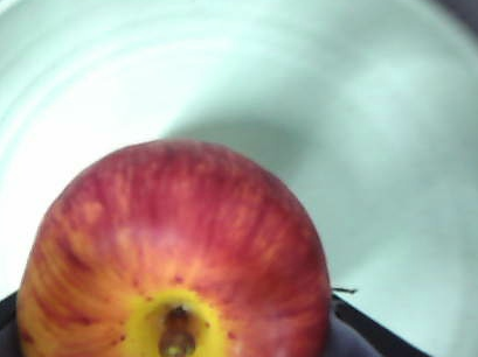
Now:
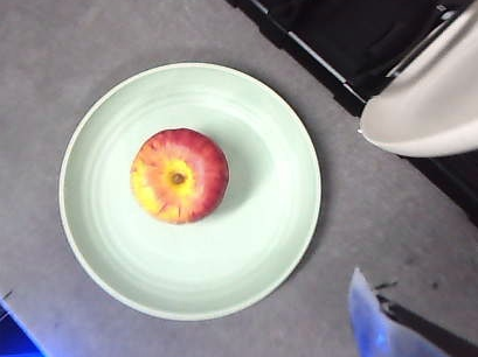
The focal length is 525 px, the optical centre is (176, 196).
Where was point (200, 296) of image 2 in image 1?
out of view
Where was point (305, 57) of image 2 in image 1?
out of view
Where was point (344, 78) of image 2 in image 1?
out of view
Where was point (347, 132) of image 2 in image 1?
out of view
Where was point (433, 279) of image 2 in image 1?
out of view
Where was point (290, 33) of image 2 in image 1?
out of view
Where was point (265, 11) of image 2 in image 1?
out of view
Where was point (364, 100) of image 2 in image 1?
out of view
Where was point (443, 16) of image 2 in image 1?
out of view
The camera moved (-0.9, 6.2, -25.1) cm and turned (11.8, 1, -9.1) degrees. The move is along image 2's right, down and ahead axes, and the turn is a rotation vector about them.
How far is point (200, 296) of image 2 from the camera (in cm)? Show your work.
In image 1: out of view, so can't triangulate
Depth ≈ 39.9 cm
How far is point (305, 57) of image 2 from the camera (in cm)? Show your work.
In image 1: out of view, so can't triangulate
Depth ≈ 42.0 cm
